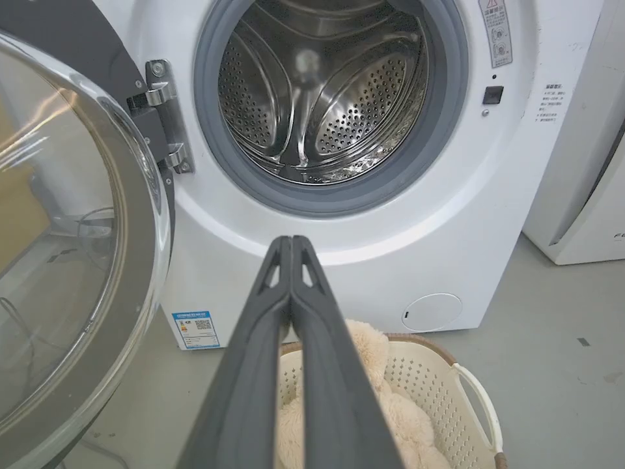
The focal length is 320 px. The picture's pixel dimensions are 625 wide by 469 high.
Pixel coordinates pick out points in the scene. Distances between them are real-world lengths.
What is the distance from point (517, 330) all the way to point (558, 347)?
7.7 cm

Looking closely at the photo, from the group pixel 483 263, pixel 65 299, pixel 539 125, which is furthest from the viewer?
pixel 483 263

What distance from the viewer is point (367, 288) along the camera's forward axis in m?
0.56

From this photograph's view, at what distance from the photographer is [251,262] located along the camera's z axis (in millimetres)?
507

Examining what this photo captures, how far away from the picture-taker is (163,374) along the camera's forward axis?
0.62 metres

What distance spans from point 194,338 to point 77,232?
0.38 meters

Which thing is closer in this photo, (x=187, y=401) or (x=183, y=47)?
(x=183, y=47)

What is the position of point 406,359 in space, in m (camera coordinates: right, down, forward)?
(0.146, 0.198, 0.508)

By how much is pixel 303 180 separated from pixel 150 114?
23.9 cm

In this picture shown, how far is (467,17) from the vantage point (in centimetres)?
34.9

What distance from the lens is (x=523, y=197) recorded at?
47.5 cm

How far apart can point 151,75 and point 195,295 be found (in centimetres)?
34.9

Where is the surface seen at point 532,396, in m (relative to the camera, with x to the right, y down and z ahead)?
(0.391, 0.288, 0.569)

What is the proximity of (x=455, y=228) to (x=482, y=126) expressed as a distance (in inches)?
6.10

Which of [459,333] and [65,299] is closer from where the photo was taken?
[65,299]

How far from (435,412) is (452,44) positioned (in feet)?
1.62

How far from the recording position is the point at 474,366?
61.8 cm

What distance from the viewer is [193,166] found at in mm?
425

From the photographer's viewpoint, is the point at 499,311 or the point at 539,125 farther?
the point at 499,311

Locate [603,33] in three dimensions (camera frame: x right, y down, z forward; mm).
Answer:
(575, -396, 599)

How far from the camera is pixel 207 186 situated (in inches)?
17.55

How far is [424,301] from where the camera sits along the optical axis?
0.60m

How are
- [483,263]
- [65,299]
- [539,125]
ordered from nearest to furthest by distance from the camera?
[65,299], [539,125], [483,263]
